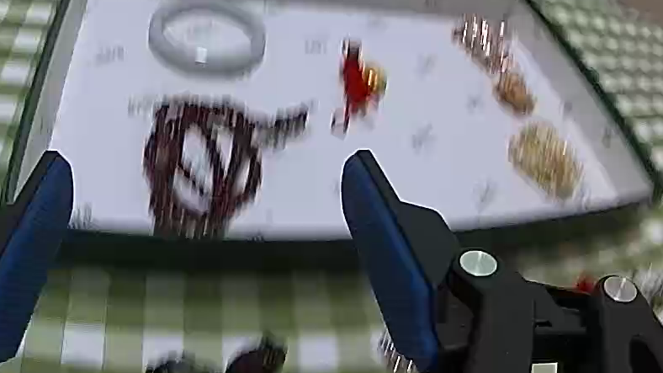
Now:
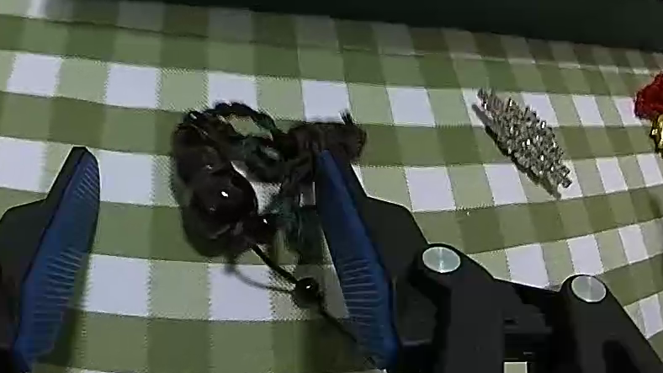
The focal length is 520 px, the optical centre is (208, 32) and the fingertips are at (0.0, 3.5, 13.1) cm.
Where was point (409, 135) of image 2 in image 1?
out of view
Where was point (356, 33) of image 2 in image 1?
[276, 292]
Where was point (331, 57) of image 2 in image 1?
[250, 316]
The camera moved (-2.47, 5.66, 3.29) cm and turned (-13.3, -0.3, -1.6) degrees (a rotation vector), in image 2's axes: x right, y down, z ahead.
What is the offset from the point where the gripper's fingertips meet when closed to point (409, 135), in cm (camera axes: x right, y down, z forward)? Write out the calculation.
In image 1: out of view, so can't triangulate
Estimated depth ≈ 14.7 cm
Right of the camera ≈ 6.1 cm
Down from the camera ≈ 3.1 cm
From the fingertips = (right, down, depth) − fingertips = (6.1, 3.1, 14.7) − (0.0, 3.5, 13.1) = (6.1, -0.4, 1.6) cm
Would the fingertips close on that exact spot? no
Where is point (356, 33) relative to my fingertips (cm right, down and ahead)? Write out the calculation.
In image 1: (276, 292)
Lens distortion: too large to triangulate
Estimated depth ≈ 17.2 cm
Right of the camera = (x − centre x) × depth / focal length = (356 − 208) × 17.2 / 520 = 4.9 cm
Down from the camera = (y − centre y) × depth / focal length = (33 − 32) × 17.2 / 520 = 0.0 cm
From the fingertips = (right, down, depth) − fingertips = (4.9, 0.0, 17.2) − (0.0, 3.5, 13.1) = (4.9, -3.5, 4.1) cm
Would the fingertips close on that exact spot? no
